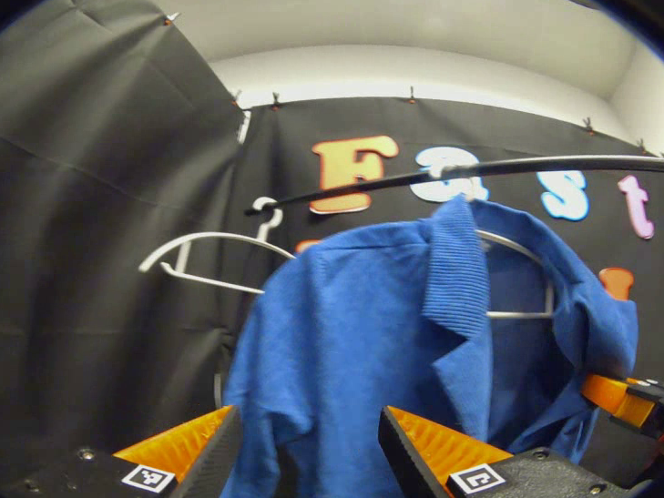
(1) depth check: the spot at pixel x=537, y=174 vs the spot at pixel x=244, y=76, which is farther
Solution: Of the spot at pixel x=537, y=174 and the spot at pixel x=244, y=76, the camera is farther from the spot at pixel x=244, y=76.
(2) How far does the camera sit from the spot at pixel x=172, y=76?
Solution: Judging by eye, the spot at pixel x=172, y=76 is 25.9 in from the camera.
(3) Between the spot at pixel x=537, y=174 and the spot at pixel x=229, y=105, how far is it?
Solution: distance from the spot at pixel x=229, y=105 to the spot at pixel x=537, y=174 is roughly 46.4 in
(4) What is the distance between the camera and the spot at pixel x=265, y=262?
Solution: The distance from the camera to the spot at pixel x=265, y=262 is 35.9 in.
